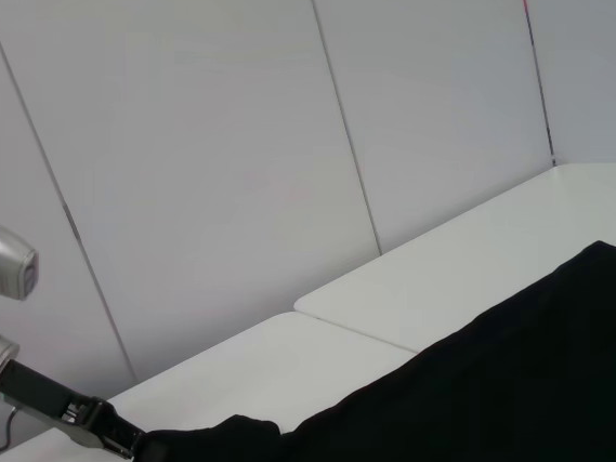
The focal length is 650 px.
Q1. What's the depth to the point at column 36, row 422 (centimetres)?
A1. Roughly 74.8 centimetres from the viewpoint.

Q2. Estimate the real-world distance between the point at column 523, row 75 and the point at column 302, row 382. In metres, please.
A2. Roughly 0.672 metres in a straight line.

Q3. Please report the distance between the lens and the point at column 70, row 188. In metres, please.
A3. Around 0.754 metres.

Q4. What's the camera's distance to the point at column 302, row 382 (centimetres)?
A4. 65.3 centimetres.

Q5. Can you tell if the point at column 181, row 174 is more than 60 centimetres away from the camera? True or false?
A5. True

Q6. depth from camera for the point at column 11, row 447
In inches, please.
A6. Estimated at 29.0 inches.

